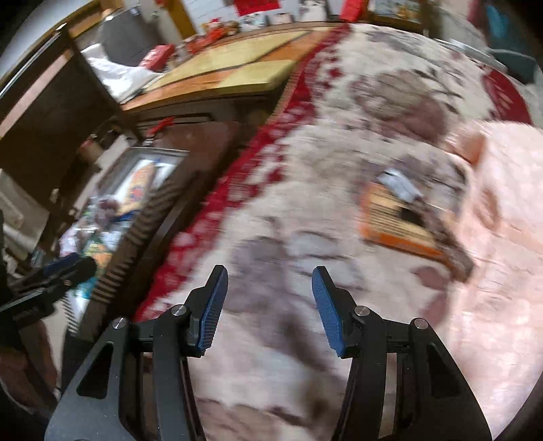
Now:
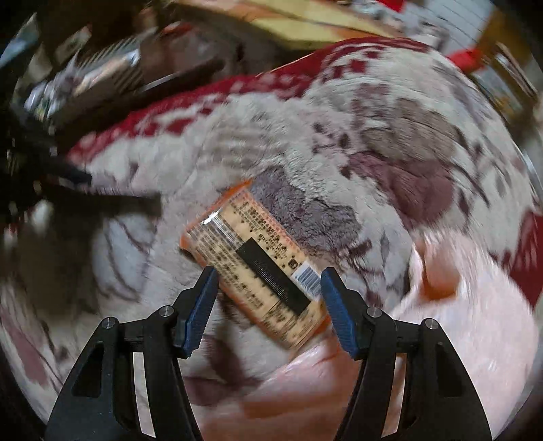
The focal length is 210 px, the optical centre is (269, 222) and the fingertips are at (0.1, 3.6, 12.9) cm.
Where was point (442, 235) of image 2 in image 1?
[454, 132]
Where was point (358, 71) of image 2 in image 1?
[339, 76]
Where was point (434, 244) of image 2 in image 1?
[455, 139]
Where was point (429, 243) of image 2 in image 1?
[452, 142]
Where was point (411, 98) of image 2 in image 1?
[380, 72]
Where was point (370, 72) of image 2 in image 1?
[346, 72]
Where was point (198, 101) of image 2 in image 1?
[263, 157]
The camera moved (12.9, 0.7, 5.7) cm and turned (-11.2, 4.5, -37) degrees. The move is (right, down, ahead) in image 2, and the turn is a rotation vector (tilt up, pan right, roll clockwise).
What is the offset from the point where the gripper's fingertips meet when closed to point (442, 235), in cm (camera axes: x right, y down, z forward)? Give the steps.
Same point in image 1: (454, 132)
Lens distortion: too large to triangulate
Depth ~ 14.7 cm
Right of the camera ~ 16.3 cm
Down from the camera ~ 1.2 cm
Offset = (right, down, depth) - fingertips = (16.3, 1.2, 14.7) - (0.1, 3.6, 12.9) = (16.2, -2.4, 1.8) cm
Is that point where the fingertips would close? no
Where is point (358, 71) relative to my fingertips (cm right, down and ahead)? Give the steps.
Same point in image 1: (339, 76)
Lens distortion: too large to triangulate
Depth ~ 19.4 cm
Right of the camera ~ 11.2 cm
Down from the camera ~ -18.9 cm
Offset = (right, down, depth) - fingertips = (11.2, -18.9, 19.4) - (0.1, 3.6, 12.9) = (11.1, -22.5, 6.5) cm
Is that point where the fingertips would close? no
